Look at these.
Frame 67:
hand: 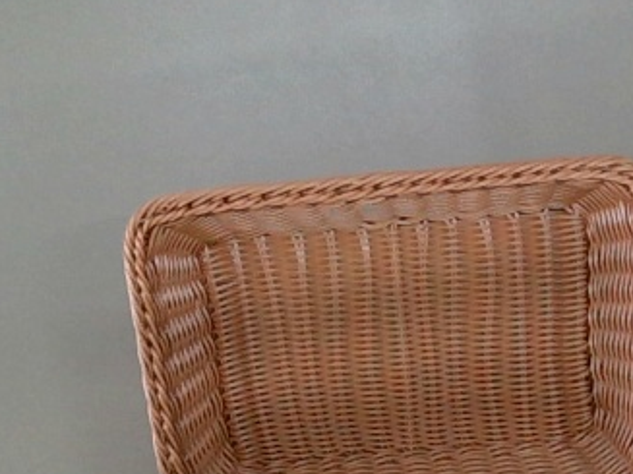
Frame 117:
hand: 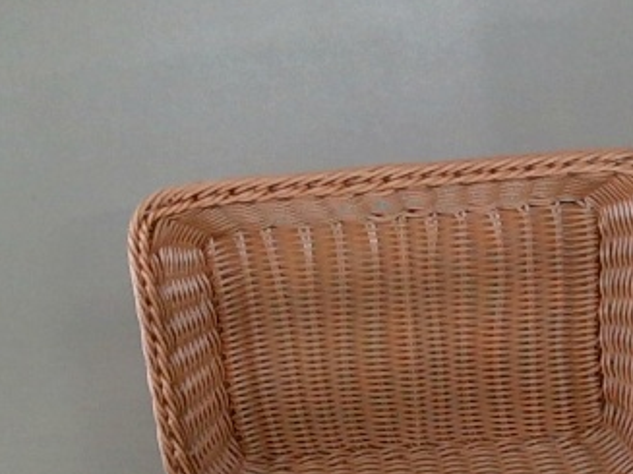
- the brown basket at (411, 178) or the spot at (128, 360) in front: the brown basket at (411, 178)
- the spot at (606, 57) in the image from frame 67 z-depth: 51.2 centimeters
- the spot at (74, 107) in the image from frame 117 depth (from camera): 53.6 centimeters
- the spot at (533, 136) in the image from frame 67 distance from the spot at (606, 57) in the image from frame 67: 7.3 centimeters
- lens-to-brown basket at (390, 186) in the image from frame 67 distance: 47.0 centimeters
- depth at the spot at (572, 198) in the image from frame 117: 51.0 centimeters
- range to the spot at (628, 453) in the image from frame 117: 49.7 centimeters
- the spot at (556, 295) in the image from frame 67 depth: 52.9 centimeters
